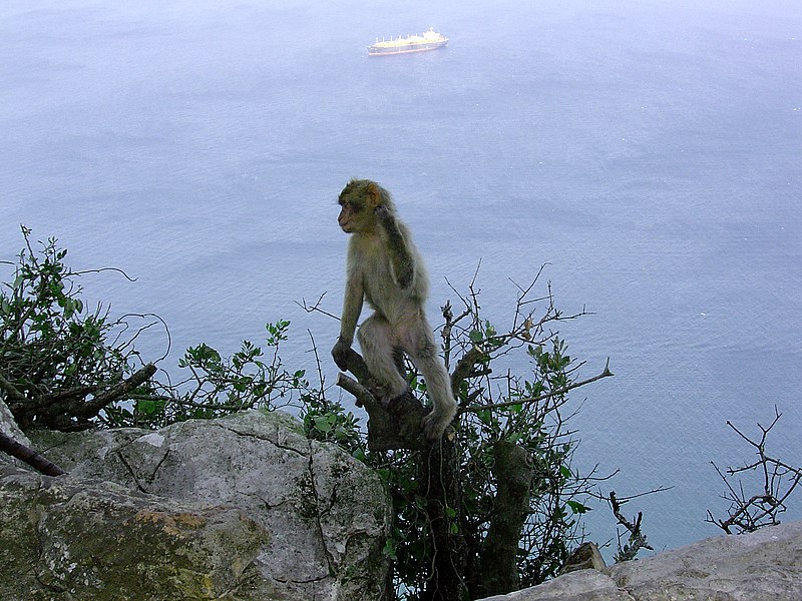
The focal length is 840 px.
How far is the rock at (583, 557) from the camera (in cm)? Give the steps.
Opposite edges: (560, 570), (607, 566)
Actual size ≈ 16.8 cm
Size in pixels = √((607 − 560)² + (570 − 566)²) = 47 px
Depth = focal length × actual size / size in pixels = 840 × 16.8 / 47 = 300.3 cm
